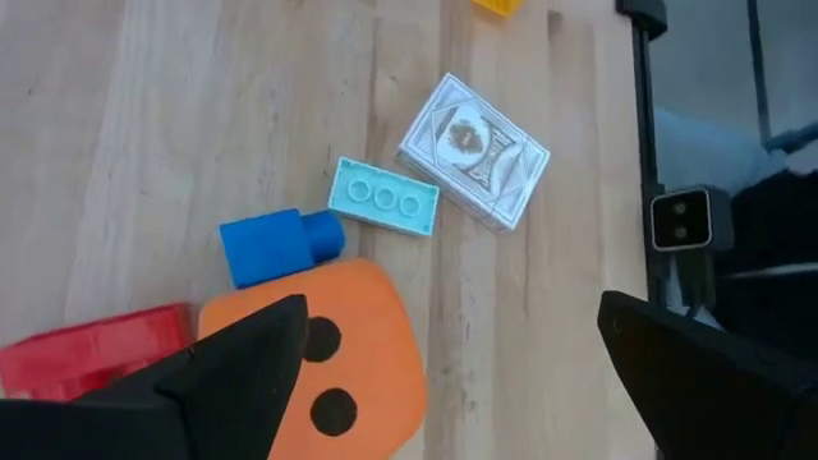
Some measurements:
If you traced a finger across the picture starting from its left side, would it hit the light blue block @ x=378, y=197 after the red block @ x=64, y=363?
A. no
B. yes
B
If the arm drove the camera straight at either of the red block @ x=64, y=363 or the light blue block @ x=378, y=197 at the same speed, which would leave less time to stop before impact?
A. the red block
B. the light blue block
A
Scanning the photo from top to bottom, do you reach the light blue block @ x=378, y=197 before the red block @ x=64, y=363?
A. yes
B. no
A
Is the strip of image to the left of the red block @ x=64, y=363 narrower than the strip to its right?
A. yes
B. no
A
